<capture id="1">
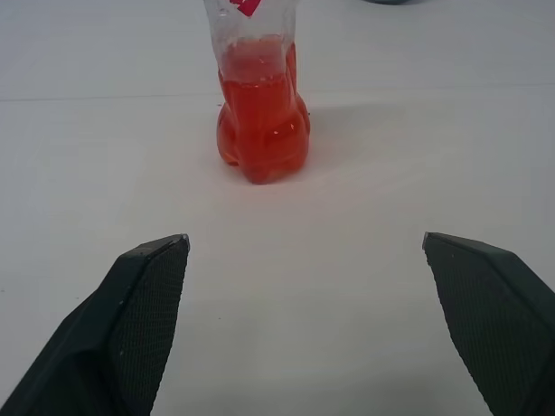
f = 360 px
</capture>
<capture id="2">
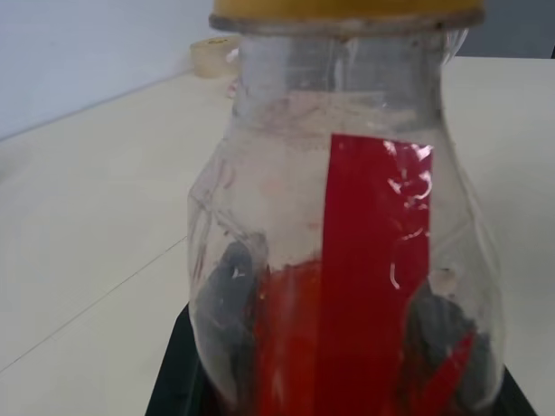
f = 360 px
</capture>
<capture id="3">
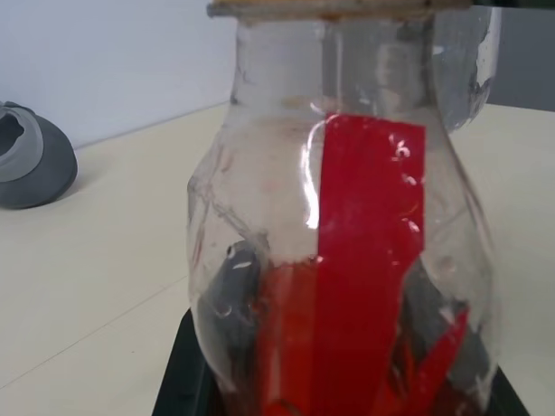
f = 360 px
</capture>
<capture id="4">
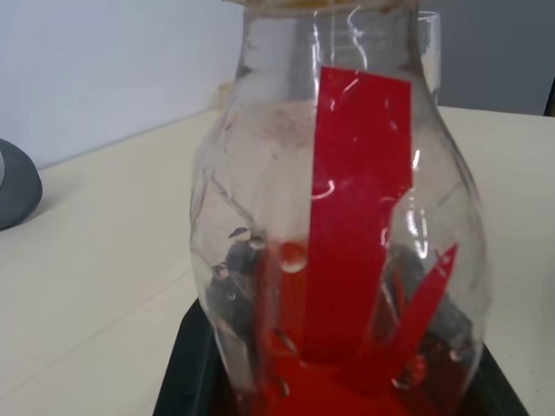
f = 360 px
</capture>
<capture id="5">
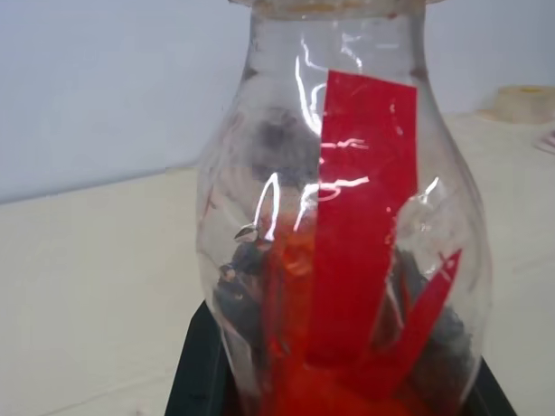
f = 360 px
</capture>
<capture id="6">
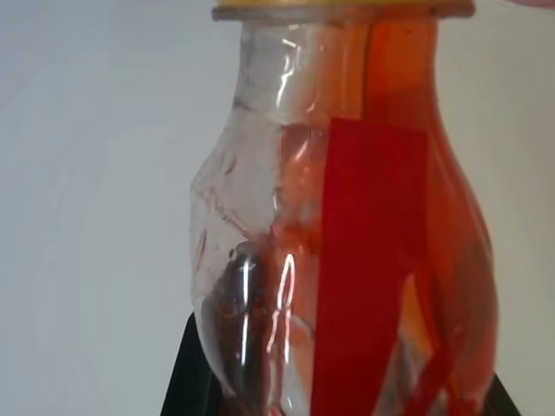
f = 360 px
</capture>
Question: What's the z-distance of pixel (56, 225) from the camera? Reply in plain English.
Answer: Approximately 33.8 cm.

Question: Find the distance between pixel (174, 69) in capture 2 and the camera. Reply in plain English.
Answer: 70.0 cm.

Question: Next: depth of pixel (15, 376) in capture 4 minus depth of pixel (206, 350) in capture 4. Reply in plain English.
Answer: Roughly 16.9 cm.

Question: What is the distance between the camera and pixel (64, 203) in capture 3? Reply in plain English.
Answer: Roughly 41.8 cm from the viewpoint.

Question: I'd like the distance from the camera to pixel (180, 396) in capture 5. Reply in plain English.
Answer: The depth is 5.7 cm.

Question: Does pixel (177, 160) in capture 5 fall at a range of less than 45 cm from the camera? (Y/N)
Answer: N

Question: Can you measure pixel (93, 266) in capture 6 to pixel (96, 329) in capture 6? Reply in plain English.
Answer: They're about 5.9 cm apart.

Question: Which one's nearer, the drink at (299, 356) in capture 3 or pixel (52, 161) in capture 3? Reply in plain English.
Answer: The nearer one is the drink at (299, 356) in capture 3.

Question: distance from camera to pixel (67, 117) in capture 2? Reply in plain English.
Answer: Estimated at 57.6 cm.

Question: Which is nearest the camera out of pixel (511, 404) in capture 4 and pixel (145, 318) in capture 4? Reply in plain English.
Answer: Pixel (511, 404) in capture 4, it seems.

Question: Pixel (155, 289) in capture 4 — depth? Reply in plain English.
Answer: I'd say 28.9 cm.

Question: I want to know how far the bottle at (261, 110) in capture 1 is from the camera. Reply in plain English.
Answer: Looks like 18.6 cm.

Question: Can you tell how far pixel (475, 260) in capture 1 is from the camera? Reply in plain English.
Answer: Depth: 7.7 cm.

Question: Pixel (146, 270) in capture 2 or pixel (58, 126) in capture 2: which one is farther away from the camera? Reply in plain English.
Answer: I'd go with pixel (58, 126) in capture 2.

